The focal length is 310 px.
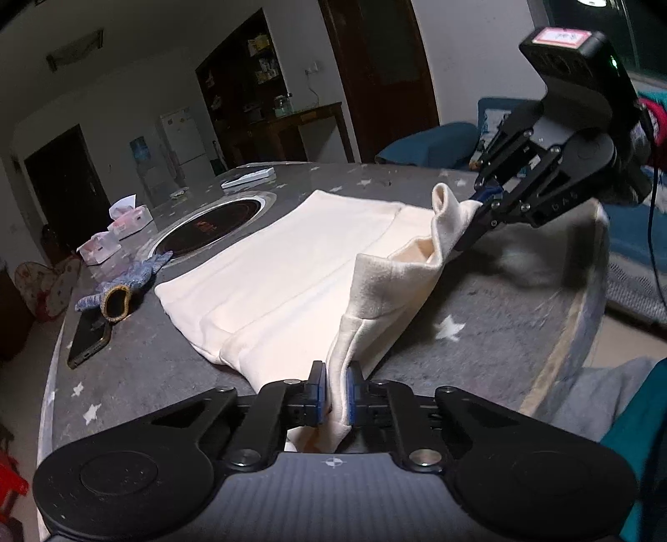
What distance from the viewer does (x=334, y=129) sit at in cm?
260.0

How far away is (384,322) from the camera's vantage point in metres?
0.16

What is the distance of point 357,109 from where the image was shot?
226.3 cm

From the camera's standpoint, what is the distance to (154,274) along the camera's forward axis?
0.43 m

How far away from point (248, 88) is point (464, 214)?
4.13m

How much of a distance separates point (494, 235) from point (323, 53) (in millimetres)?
2731

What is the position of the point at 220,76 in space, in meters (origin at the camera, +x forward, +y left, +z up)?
(3.437, 1.656, 3.128)

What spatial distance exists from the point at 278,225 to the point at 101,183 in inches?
189.01

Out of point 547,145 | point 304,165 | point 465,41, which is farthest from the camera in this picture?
point 465,41

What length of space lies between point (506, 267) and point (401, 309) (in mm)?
141

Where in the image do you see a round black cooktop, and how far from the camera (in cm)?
(217, 225), 54.9 cm

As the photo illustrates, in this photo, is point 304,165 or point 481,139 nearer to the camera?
point 304,165

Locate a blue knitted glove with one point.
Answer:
(124, 279)

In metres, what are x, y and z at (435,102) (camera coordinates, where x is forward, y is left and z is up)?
(1.746, -0.681, 1.300)

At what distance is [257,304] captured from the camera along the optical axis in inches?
10.79

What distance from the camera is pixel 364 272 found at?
0.474ft

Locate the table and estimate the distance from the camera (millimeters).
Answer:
[479, 325], 198 millimeters

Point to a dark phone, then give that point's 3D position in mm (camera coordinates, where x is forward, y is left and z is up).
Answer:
[89,340], at (303, 316, -60)

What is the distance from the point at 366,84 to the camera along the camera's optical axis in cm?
216.3

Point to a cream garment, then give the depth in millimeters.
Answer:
[291, 267], 316 millimeters

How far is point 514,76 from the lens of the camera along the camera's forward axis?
122.2cm

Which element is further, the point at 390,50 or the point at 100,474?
the point at 390,50
